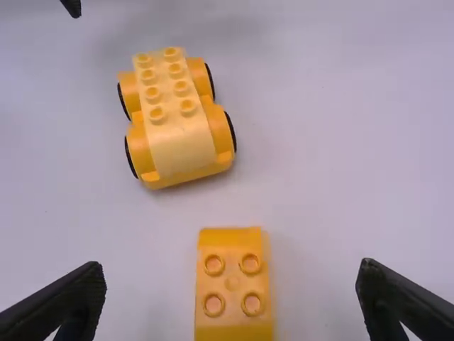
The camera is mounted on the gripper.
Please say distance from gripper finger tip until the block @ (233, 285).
My estimate: 1 in.
